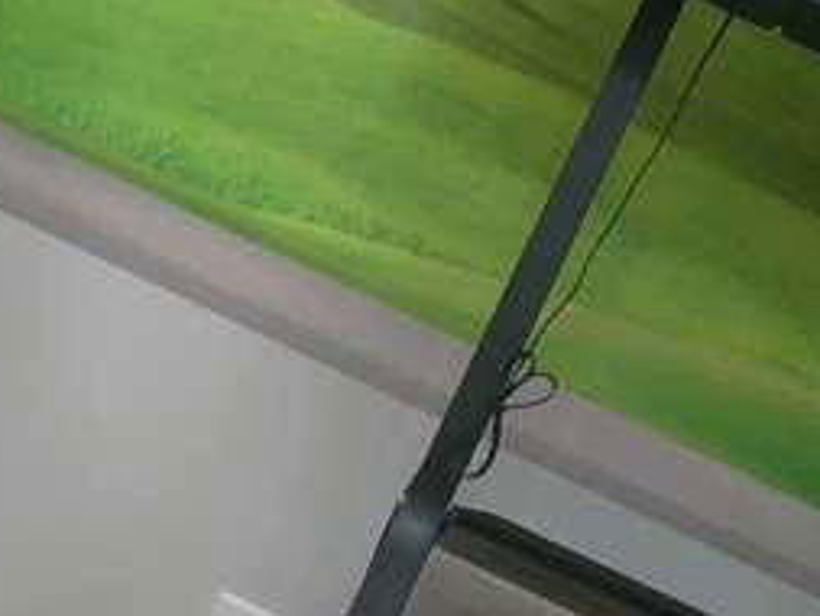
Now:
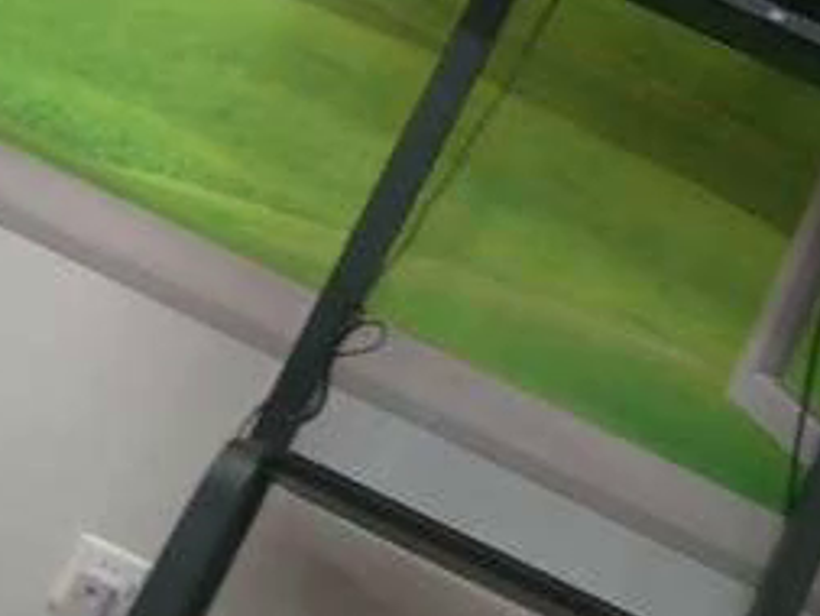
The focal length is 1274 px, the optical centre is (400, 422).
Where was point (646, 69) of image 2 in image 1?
[787, 109]
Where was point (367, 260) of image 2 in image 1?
[524, 309]
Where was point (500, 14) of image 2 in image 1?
[655, 54]
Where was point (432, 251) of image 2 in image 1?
[585, 299]
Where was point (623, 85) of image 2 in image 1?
[764, 126]
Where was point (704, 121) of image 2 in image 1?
out of view
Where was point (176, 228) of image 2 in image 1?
[311, 273]
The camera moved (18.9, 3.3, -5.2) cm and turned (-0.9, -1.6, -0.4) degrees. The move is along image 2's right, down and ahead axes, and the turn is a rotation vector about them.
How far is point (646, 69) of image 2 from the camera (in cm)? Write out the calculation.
Same point in image 1: (787, 109)
Lens distortion: small
Corrected for the turn = (787, 109) rotated by (0.9, 1.6, 0.4) degrees = (830, 88)
Shift in x = 830 - 646 = 184 px
Pixels from centre = 830 - 400 = 430 px
Depth = (focal length * move right - pixels from centre * move ahead) / shift = (1274 * 18.9 - 430 * (-5.2)) / 184 = (24078.6 - (-2236)) / 184 = 26314.6 / 184 = 143.0 cm
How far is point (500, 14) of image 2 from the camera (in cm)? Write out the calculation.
Same point in image 1: (655, 54)
Lens distortion: small
Corrected for the turn = (655, 54) rotated by (0.9, 1.6, 0.4) degrees = (696, 32)
Shift in x = 696 - 500 = 196 px
Pixels from centre = 696 - 400 = 296 px
Depth = (focal length * move right - pixels from centre * move ahead) / shift = (1274 * 18.9 - 296 * (-5.2)) / 196 = (24078.6 - (-1539.2)) / 196 = 25617.8 / 196 = 130.7 cm
